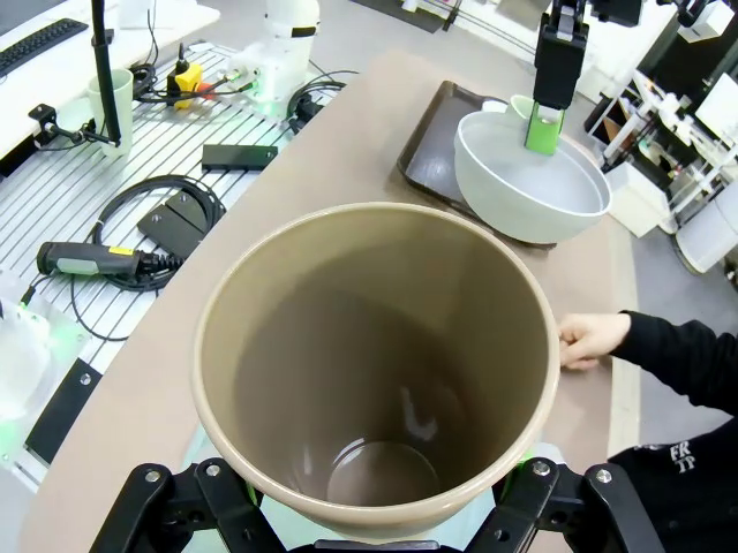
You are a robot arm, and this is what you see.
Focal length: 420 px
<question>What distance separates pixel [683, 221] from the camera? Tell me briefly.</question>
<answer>The distance from the camera to pixel [683, 221] is 2.665 meters.</answer>
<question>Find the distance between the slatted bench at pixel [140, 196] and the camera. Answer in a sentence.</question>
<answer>The camera depth at the slatted bench at pixel [140, 196] is 0.644 meters.</answer>
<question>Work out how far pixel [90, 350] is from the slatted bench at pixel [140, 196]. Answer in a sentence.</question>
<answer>The Euclidean distance from pixel [90, 350] to the slatted bench at pixel [140, 196] measures 0.294 meters.</answer>
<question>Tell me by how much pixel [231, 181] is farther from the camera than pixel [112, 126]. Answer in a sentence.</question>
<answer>Behind pixel [112, 126], at a greater camera distance, sits pixel [231, 181], by 0.165 meters.</answer>
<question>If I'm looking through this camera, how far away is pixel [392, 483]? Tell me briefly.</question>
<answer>The camera depth at pixel [392, 483] is 0.169 meters.</answer>
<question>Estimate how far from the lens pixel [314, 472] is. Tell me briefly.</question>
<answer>From the lens, pixel [314, 472] is about 0.159 meters away.</answer>
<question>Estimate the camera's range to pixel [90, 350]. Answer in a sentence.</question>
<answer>Seen from the camera, pixel [90, 350] lies at a depth of 0.488 meters.</answer>
